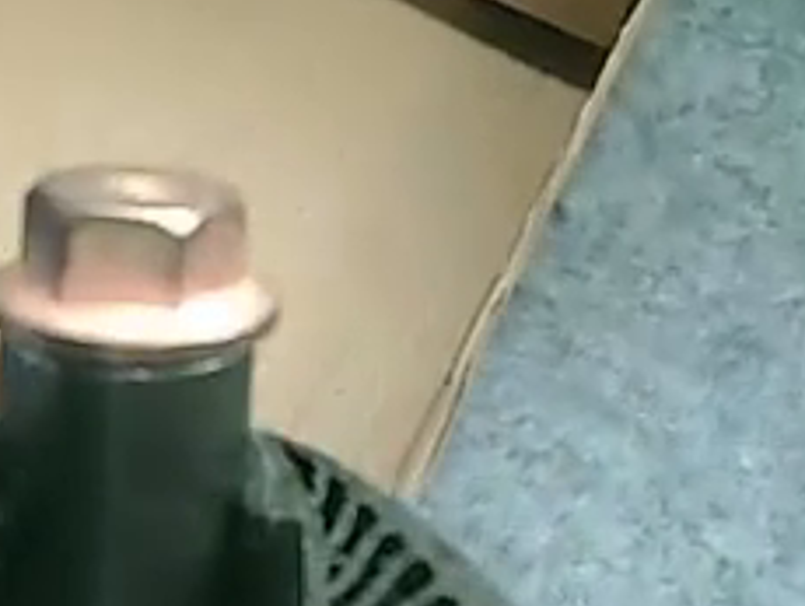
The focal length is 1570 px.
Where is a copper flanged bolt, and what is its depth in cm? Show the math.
Location: (127, 267)
Endpoints: (124, 354), (137, 169)
Apparent size = sqrt((137 - 124)^2 + (354 - 169)^2) = 185 px
Real size ≈ 1.3 cm
Depth = focal length * real size / apparent size = 1570 * 1.3 / 185 = 11.0 cm
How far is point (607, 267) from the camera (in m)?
0.283
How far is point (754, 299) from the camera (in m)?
0.281
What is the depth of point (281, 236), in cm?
27.9
